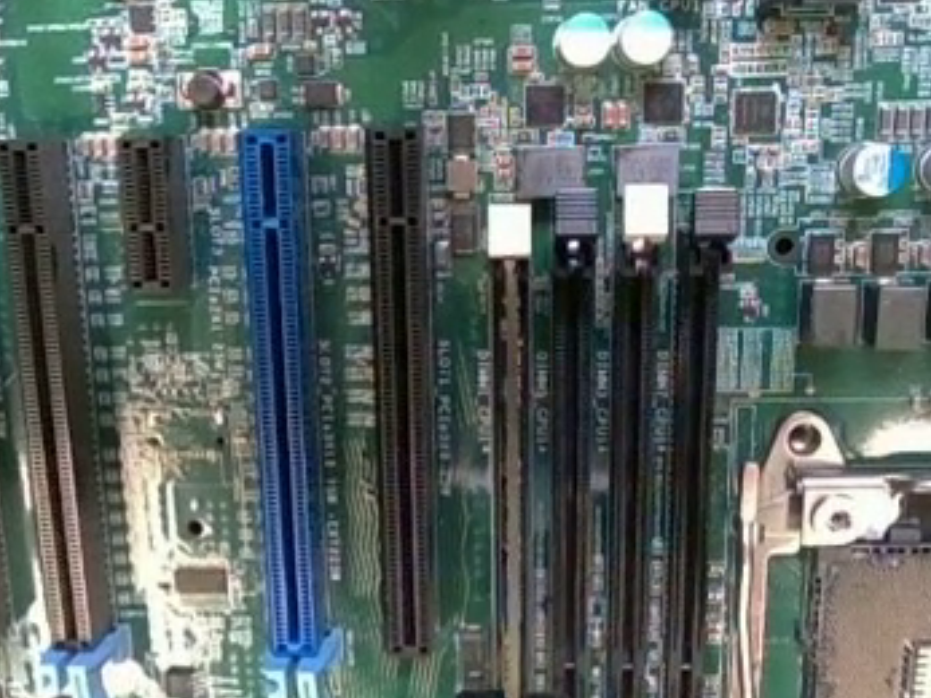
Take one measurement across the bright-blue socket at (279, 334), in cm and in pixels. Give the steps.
True span ≈ 9.1 cm
Edges: (268, 126), (298, 665)
Span in pixels = sqrt((298 - 268)^2 + (665 - 126)^2) = 540 px
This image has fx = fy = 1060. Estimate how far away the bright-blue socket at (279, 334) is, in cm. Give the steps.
Distance = focal length * true span / span in pixels = 1060 * 9.1 / 540 = 17.9 cm
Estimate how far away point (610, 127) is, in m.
0.17
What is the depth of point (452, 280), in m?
0.18
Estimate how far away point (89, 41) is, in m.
0.17
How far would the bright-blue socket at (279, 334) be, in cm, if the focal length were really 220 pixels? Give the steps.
Distance = focal length * true span / span in pixels = 220 * 9.1 / 540 = 3.7 cm
